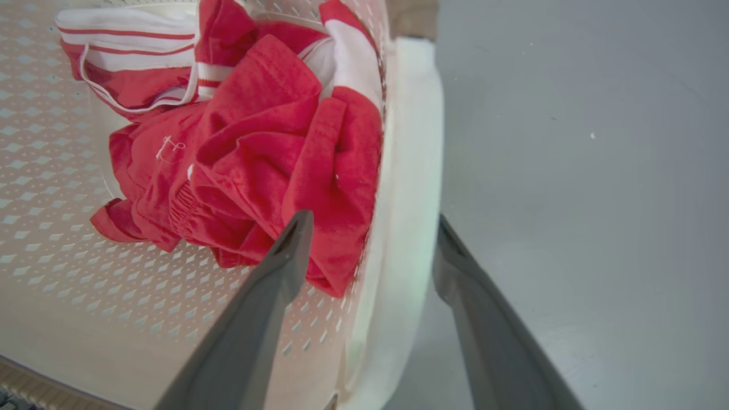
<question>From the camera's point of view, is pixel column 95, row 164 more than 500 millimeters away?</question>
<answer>no</answer>
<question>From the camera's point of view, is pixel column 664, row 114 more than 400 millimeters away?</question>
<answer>no</answer>
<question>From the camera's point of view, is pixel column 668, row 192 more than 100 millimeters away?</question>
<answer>yes</answer>
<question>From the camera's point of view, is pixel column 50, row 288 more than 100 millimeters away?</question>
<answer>yes</answer>
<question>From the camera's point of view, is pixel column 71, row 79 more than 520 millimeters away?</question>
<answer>no</answer>
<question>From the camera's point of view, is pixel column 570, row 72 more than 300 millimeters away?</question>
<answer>no</answer>
